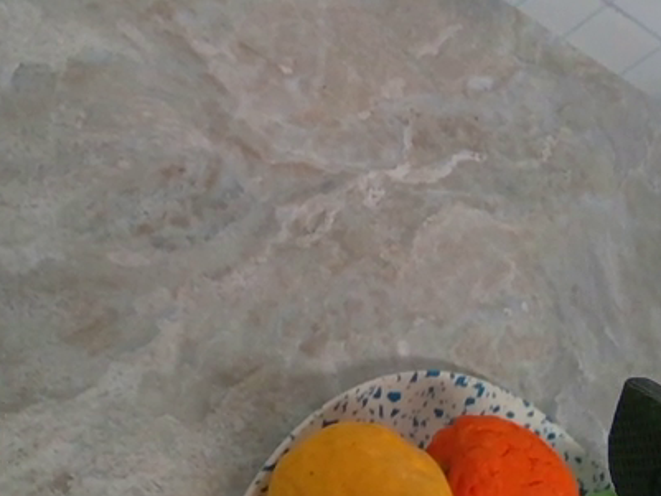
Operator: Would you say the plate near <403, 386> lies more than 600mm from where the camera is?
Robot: No
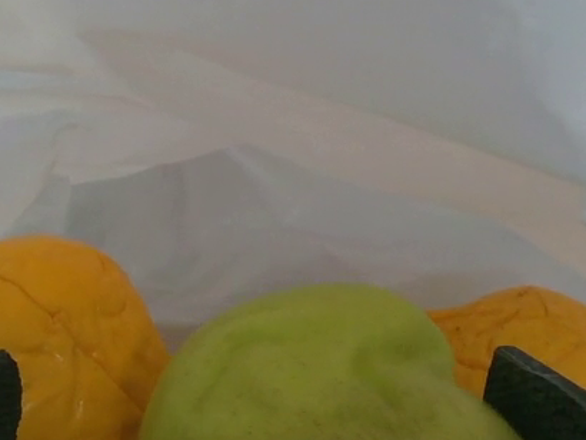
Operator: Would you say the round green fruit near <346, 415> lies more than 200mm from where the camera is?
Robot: No
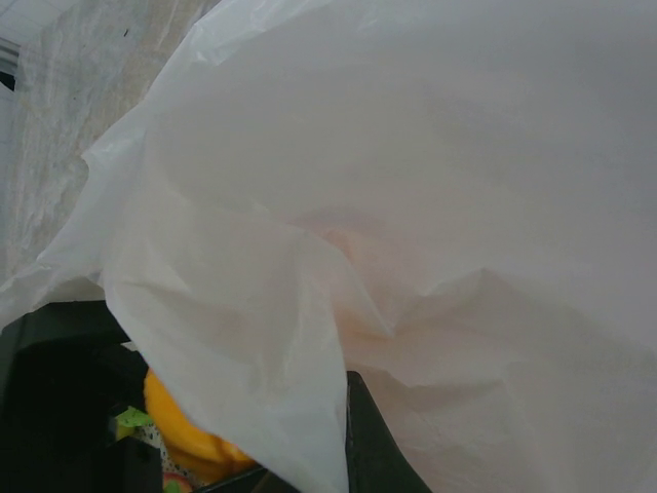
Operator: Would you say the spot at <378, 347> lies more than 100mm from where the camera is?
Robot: Yes
